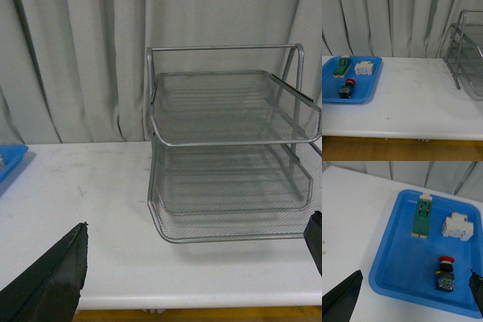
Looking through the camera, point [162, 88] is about 67.5 cm away.
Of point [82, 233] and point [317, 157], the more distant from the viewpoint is point [317, 157].
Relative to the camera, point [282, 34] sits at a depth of 60.2 cm.
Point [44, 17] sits 56.2 cm from the camera.
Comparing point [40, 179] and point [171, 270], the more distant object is point [40, 179].
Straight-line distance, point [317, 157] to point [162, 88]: 40.3 cm.
